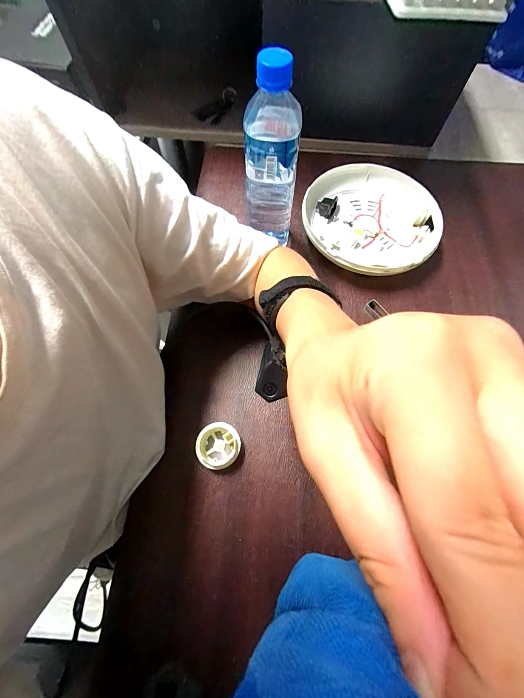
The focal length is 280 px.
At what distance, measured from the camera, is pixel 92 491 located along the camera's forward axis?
0.23 meters

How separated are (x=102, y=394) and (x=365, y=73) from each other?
0.57m

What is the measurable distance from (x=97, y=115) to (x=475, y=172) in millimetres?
631

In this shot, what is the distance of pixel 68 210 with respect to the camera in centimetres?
18.4

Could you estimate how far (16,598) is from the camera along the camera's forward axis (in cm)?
18.0

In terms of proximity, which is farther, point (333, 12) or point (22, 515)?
point (333, 12)

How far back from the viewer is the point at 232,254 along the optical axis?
277mm

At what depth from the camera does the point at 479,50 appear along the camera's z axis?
13.59 inches

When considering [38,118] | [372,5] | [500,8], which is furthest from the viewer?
[372,5]

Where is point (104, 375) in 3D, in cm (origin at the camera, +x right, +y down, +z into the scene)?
(-12.4, 2.1, 22.5)

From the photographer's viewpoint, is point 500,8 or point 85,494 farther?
point 500,8

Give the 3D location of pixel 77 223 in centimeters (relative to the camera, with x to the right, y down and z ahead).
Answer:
(-12.4, -8.5, 19.0)

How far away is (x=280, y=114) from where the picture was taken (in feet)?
1.00

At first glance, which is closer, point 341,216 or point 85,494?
point 85,494

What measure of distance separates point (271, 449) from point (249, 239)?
234mm

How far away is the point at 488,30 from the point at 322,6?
20.3cm

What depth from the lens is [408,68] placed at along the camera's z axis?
0.38 metres

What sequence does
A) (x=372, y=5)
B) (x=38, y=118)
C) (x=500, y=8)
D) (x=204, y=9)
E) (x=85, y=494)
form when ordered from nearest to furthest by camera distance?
(x=38, y=118) < (x=85, y=494) < (x=500, y=8) < (x=372, y=5) < (x=204, y=9)

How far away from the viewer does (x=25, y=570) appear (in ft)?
0.60

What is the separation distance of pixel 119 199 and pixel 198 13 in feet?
1.27

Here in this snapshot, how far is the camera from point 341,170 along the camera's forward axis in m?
0.46

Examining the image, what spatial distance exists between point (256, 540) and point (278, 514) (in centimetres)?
3.3

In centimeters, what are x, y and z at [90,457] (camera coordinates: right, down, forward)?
(-13.2, 8.3, 22.1)
